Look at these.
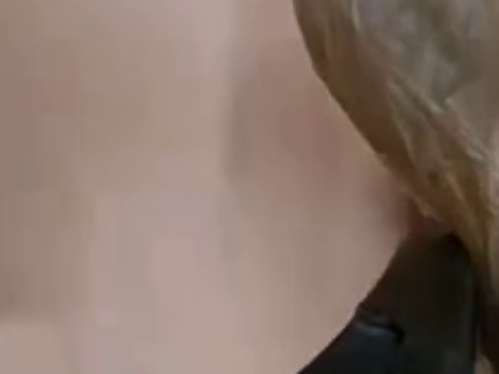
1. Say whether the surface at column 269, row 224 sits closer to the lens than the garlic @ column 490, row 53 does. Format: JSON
{"value": false}
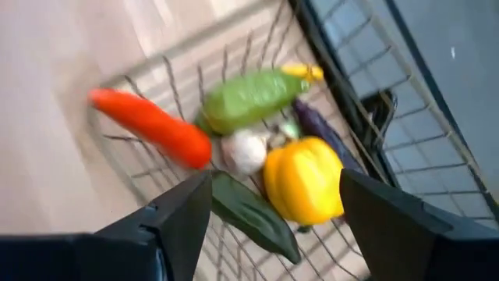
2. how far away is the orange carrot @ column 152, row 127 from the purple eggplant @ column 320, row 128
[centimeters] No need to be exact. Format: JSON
{"value_cm": 18}
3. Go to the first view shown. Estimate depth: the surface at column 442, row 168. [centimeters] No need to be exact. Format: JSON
{"value_cm": 9}
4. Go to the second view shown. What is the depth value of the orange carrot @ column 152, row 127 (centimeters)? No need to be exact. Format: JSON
{"value_cm": 18}
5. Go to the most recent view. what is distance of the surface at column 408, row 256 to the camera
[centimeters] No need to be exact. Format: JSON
{"value_cm": 7}
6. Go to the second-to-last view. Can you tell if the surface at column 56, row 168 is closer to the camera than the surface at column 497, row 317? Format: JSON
{"value": false}
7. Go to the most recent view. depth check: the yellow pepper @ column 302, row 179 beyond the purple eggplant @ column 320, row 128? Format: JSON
{"value": false}
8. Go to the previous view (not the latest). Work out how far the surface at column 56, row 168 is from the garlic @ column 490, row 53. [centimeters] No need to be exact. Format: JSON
{"value_cm": 23}
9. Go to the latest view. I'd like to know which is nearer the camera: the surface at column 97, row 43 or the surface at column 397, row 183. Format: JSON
{"value": "surface at column 97, row 43"}
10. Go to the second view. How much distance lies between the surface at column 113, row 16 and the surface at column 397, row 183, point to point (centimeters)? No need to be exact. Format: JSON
{"value_cm": 38}
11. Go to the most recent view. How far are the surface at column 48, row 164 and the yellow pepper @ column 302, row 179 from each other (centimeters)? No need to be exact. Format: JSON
{"value_cm": 24}
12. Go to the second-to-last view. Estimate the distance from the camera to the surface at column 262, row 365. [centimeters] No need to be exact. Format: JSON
{"value_cm": 33}
